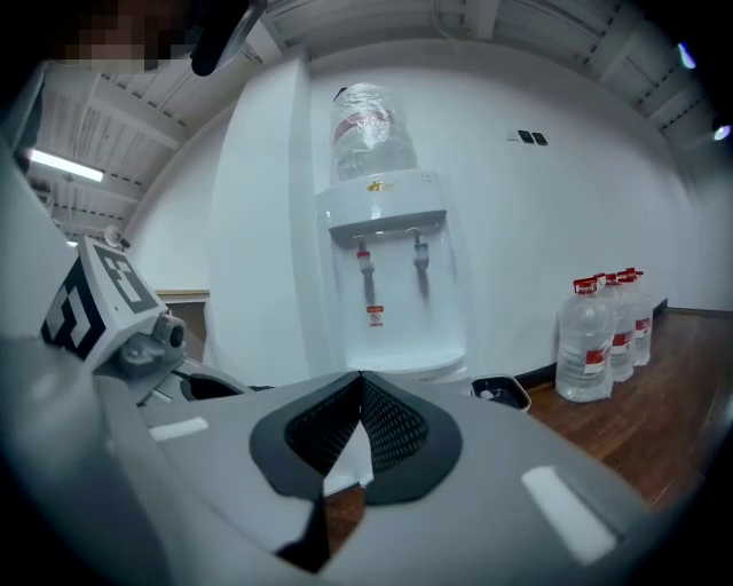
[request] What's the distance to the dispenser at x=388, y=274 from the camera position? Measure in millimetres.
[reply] 351
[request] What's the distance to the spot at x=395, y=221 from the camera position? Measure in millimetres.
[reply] 327
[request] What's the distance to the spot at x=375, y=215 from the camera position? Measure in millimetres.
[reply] 321
